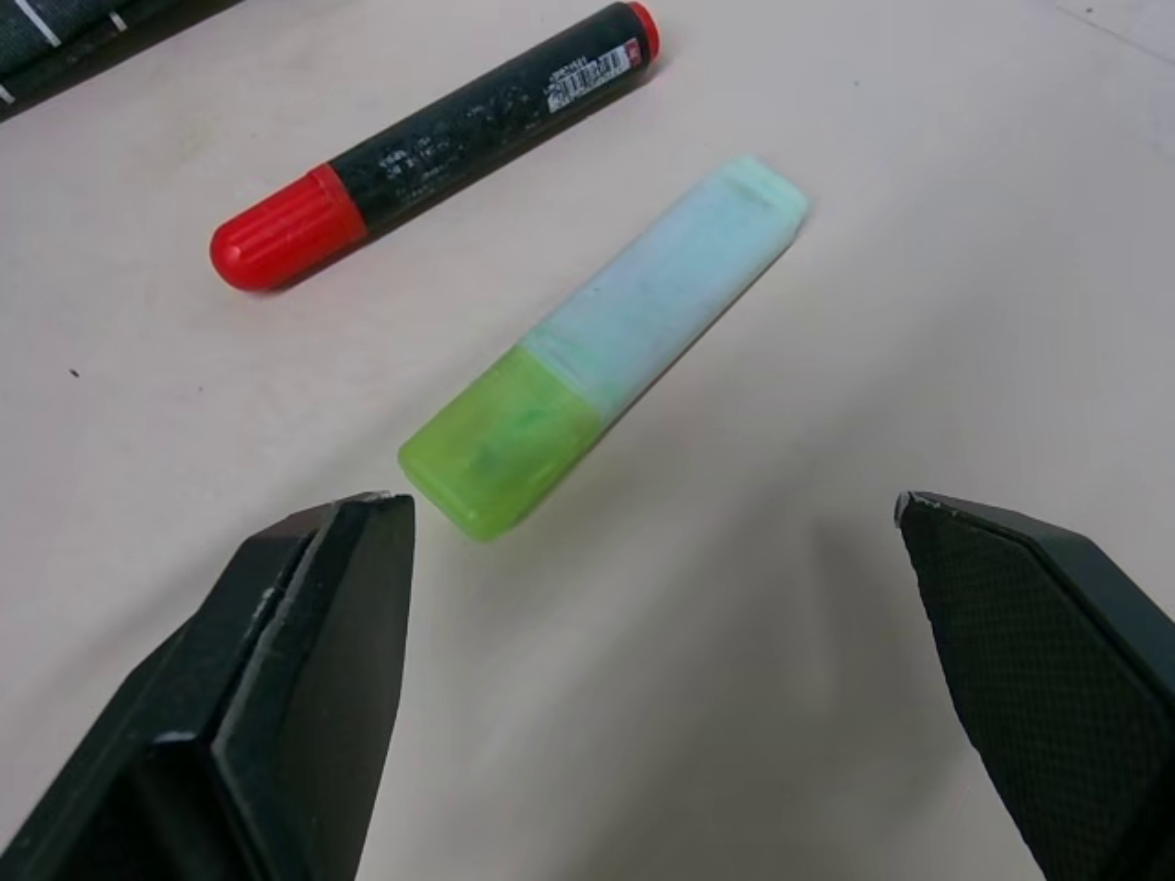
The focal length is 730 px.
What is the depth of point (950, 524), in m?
0.09
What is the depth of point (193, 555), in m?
0.13
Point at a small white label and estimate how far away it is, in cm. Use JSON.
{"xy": [581, 78], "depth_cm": 17.4}
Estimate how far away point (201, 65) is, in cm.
18.4
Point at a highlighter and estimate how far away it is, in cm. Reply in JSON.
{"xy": [496, 450], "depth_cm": 13.0}
